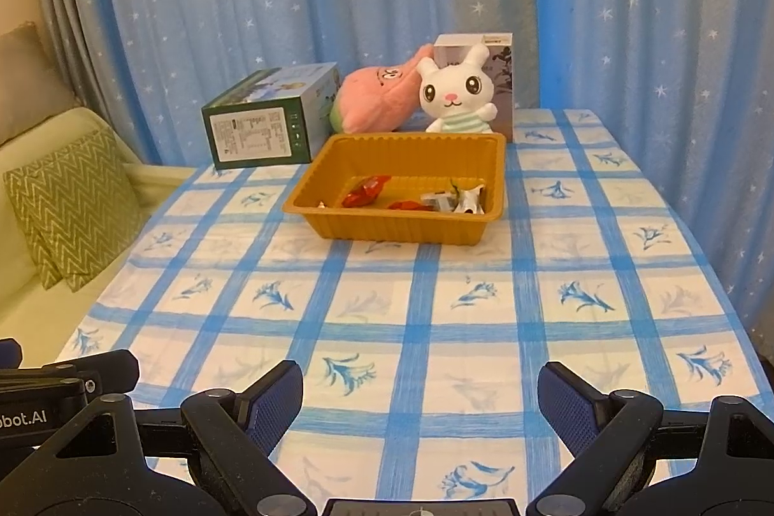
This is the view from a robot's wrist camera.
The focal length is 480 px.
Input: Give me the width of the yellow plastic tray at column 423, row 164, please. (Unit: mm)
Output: about 273 millimeters
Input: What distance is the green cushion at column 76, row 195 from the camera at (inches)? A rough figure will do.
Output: about 44 inches
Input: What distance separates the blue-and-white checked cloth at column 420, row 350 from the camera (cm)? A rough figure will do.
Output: about 47 centimeters
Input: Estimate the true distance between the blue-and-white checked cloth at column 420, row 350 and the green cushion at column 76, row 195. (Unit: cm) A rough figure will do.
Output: about 123 centimeters
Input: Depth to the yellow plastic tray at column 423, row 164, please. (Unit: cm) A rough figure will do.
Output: about 72 centimeters
